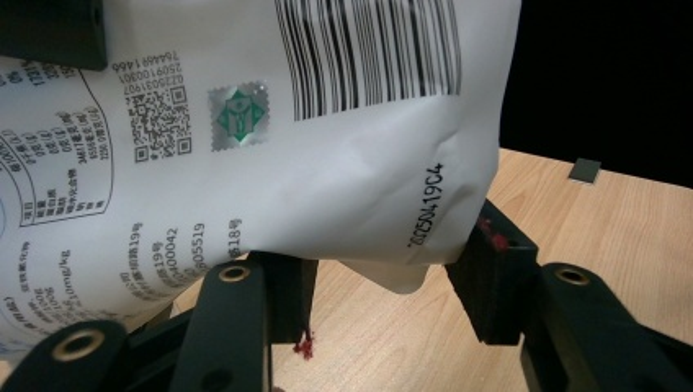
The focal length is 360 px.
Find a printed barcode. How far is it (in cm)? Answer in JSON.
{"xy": [373, 54], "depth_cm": 5.7}
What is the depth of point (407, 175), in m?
0.06
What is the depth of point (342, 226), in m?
0.06
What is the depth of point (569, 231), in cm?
26.6
